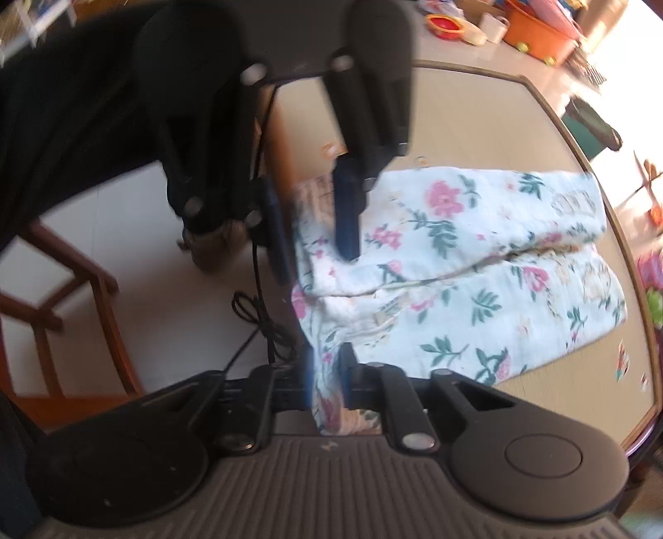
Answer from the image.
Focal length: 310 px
How far is the cloth at (456,270) from me, looking through this camera, in millimetres?
Answer:
about 188 millimetres
For this image, determine the depth of the spot at pixel (502,142). Answer in millimetres.
Answer:
about 261 millimetres
How do the table at (477,116) and the wooden chair at (64,292) compare, which is closer to the camera?
Answer:
the table
Does the spot at pixel (425,225) lie farther from the camera than the spot at pixel (89,202)? (Y/N)
Answer:
N
does the camera sit more than 390 millimetres from the spot at pixel (555,358)
(Y/N)
Answer:
N
From the camera, how far is the spot at pixel (548,174), in millimetres?
Answer:
about 214 millimetres
What distance separates the spot at pixel (301,122) from the camera, in millimetres?
Answer:
about 236 millimetres
